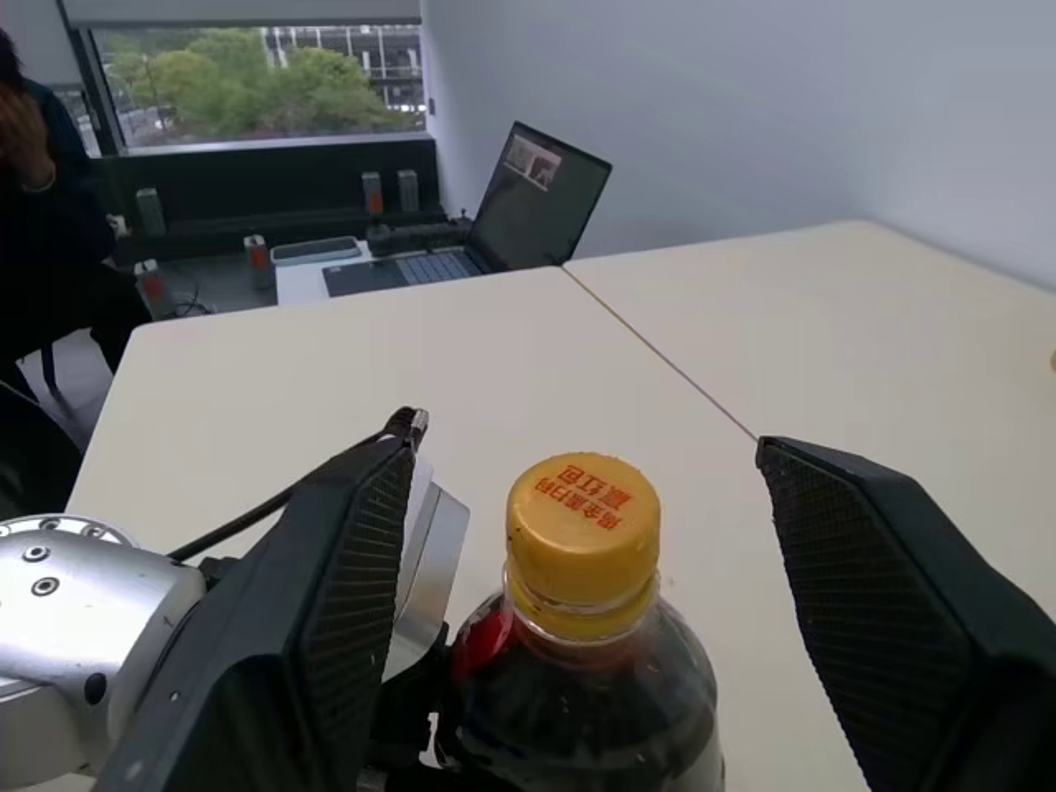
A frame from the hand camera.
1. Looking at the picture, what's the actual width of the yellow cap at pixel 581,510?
I'd say 2.5 centimeters.
